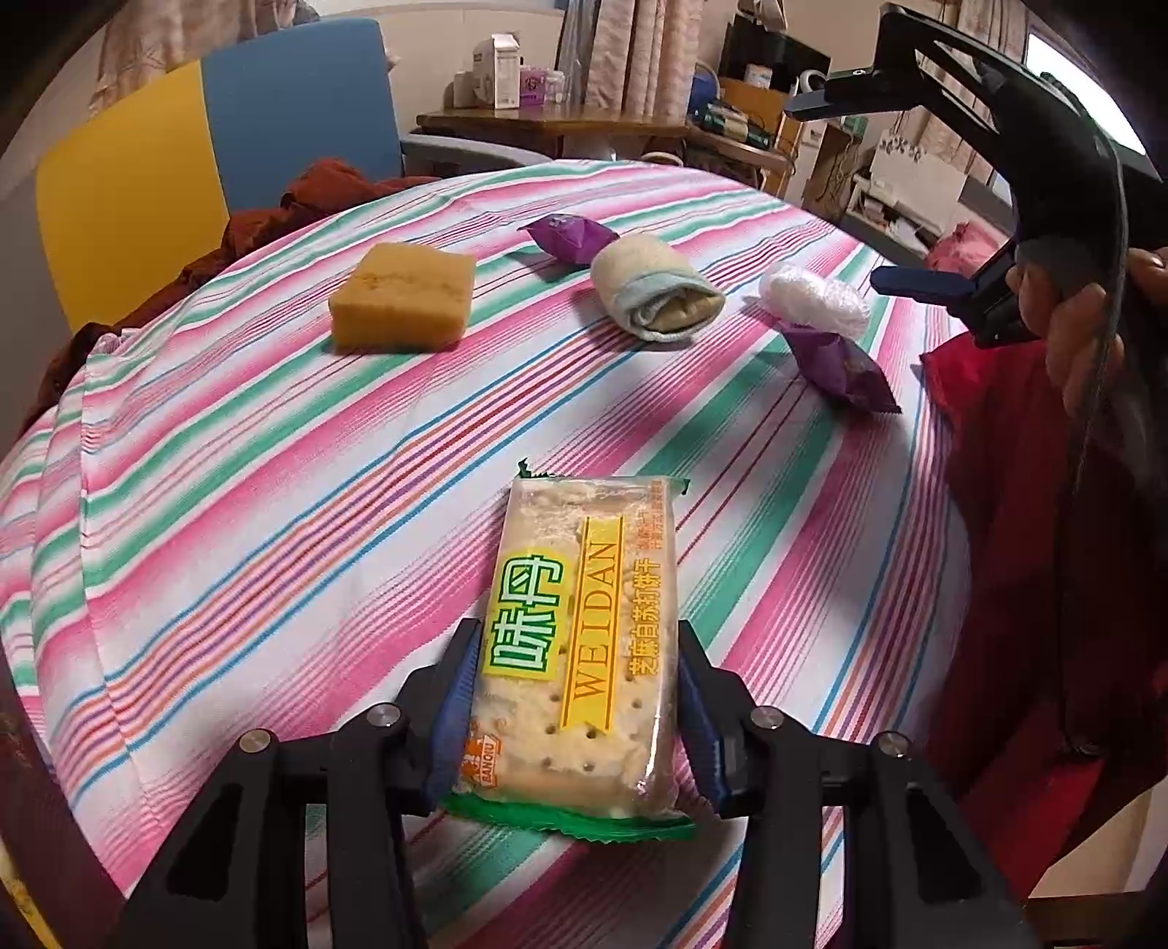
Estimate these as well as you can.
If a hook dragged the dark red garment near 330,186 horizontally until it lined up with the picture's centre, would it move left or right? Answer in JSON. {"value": "right"}
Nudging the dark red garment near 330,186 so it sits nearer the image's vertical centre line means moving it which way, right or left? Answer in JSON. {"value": "right"}
